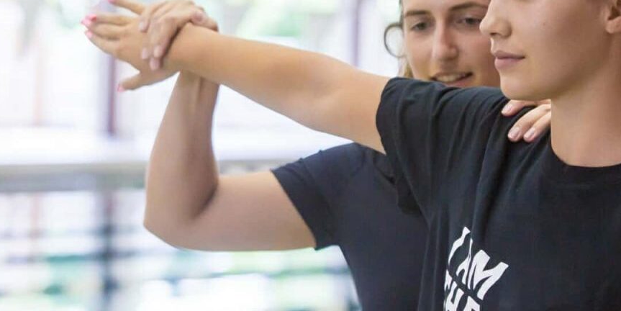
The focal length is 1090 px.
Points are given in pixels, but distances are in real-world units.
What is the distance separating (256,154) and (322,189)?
654 cm

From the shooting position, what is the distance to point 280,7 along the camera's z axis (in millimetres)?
6798

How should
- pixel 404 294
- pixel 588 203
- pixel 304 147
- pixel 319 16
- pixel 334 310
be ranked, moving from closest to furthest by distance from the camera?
pixel 588 203
pixel 404 294
pixel 334 310
pixel 319 16
pixel 304 147

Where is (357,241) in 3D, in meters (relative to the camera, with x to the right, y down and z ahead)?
(0.05, 0.09, 1.17)

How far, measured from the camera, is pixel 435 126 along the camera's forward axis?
957 millimetres

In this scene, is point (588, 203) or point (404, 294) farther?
point (404, 294)

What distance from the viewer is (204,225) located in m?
1.26

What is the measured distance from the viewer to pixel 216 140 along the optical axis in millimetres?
9015

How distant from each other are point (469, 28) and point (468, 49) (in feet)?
0.08

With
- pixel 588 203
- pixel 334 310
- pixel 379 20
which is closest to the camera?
pixel 588 203

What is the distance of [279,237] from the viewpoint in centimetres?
128

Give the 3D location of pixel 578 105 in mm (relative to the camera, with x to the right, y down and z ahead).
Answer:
(202, -38, 841)

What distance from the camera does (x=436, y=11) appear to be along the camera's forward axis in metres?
1.15

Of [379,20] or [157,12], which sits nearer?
[157,12]

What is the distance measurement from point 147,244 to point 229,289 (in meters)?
0.95

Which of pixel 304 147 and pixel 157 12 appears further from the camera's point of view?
pixel 304 147

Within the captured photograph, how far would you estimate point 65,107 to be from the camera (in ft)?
36.3

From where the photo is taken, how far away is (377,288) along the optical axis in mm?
1126

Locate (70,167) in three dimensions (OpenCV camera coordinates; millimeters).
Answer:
(-1560, 79, 7054)

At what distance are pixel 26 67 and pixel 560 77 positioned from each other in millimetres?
10556

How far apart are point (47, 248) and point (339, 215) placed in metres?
4.06

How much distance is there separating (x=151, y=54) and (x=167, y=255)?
4.05 meters

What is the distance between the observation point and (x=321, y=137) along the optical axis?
8988 mm
